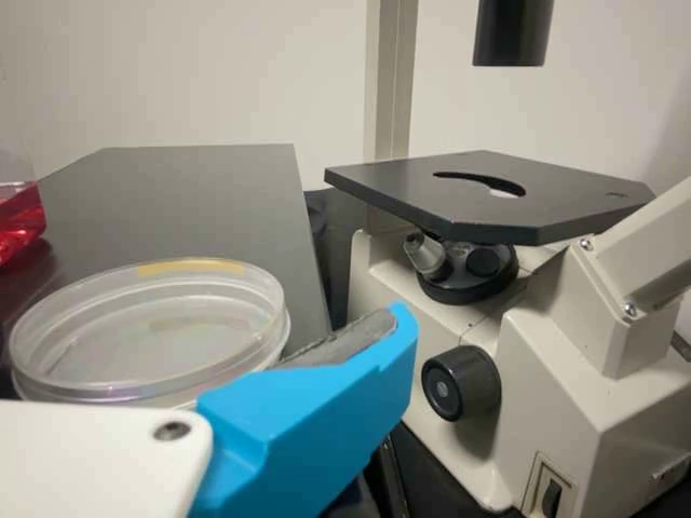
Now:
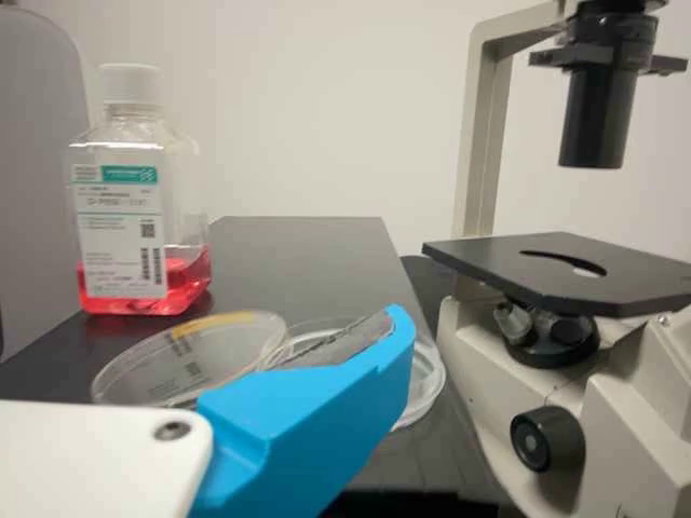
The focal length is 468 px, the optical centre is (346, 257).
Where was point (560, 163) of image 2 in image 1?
[476, 62]
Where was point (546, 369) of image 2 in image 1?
[461, 305]
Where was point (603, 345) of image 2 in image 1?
[521, 274]
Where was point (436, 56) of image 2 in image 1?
out of view
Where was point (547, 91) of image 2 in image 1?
out of view
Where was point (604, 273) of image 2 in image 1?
[522, 193]
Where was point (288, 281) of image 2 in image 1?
[156, 222]
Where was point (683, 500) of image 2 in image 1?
[606, 445]
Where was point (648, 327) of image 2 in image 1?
[569, 252]
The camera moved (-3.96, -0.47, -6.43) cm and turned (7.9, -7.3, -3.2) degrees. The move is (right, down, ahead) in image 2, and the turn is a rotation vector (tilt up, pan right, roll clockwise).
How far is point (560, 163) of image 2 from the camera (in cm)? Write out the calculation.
Same point in image 1: (476, 62)
Lens distortion: small
Corrected for the turn = (476, 62) rotated by (-7.9, 7.3, 3.2) degrees = (544, 136)
Parallax in y = 136 − 163 = -27 px
Pixels from centre = 136 − 257 = -121 px
Depth = (focal length × move down − pixels from centre × move ahead) ÷ parallax = (468 × (-0.47) − (-121) × (-6.43)) ÷ (-27) = (-219.96 − 778.03) ÷ (-27) = -997.99 ÷ (-27) = 37.0 cm
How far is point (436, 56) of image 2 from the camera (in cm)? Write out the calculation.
Same point in image 1: out of view, so can't triangulate
Depth by eye ≈ 103.9 cm
